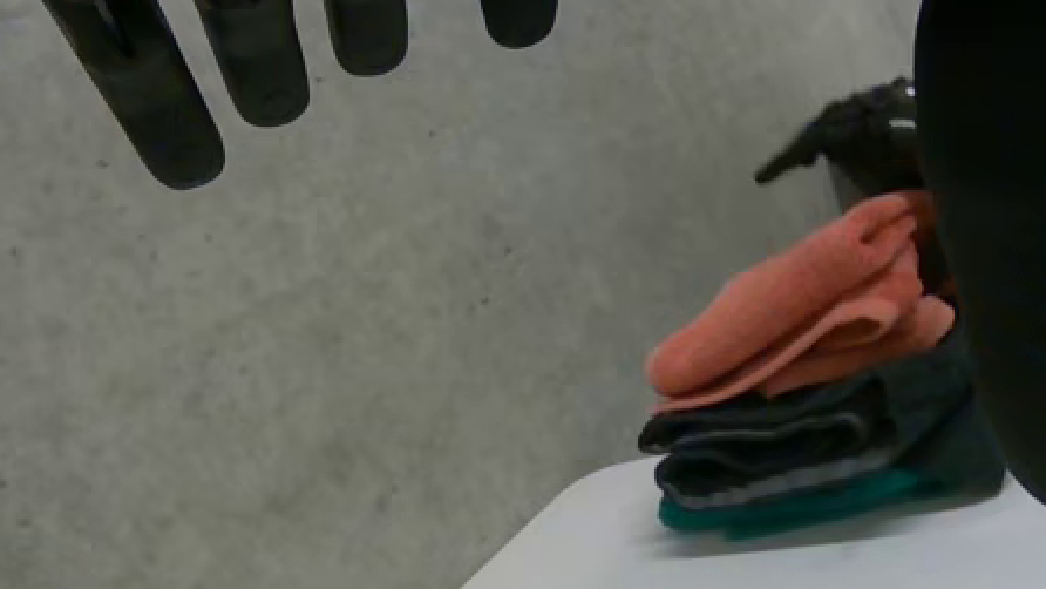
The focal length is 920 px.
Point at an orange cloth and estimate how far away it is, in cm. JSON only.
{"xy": [831, 308], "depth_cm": 56.1}
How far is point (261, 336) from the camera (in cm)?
74.5
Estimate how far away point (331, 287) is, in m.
0.81
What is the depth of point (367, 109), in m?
0.89
